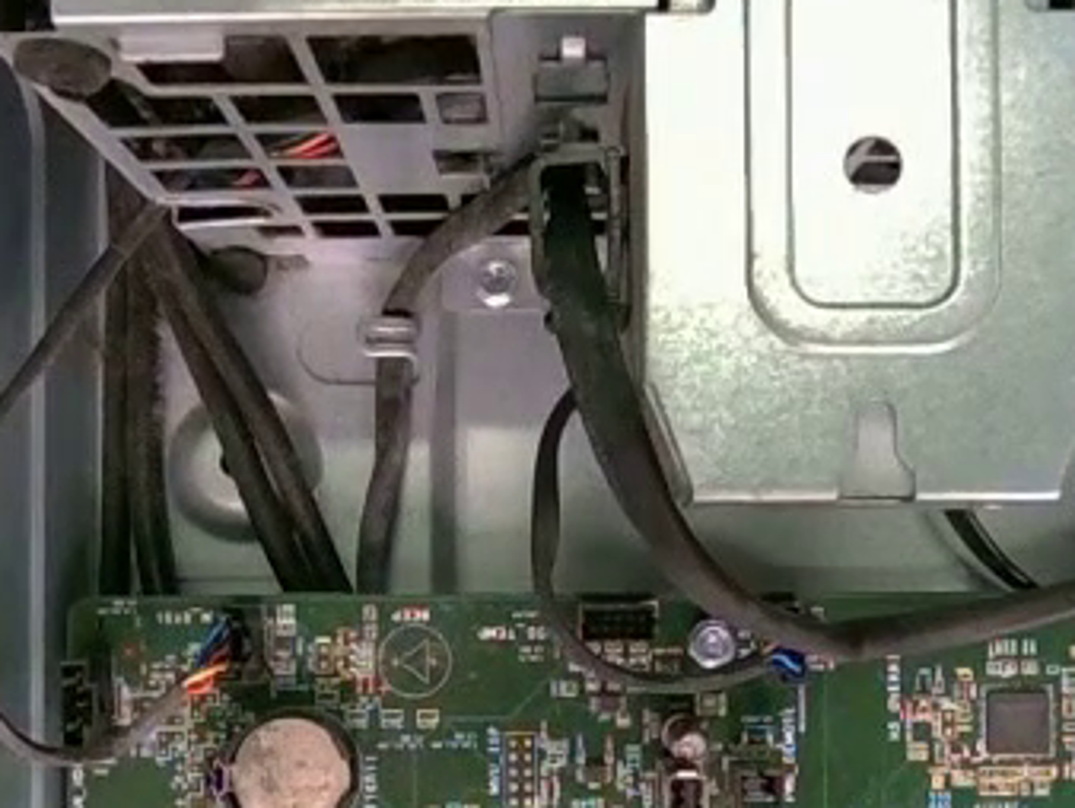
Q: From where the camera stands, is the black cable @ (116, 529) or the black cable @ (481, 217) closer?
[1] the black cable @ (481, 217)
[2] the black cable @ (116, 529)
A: 1
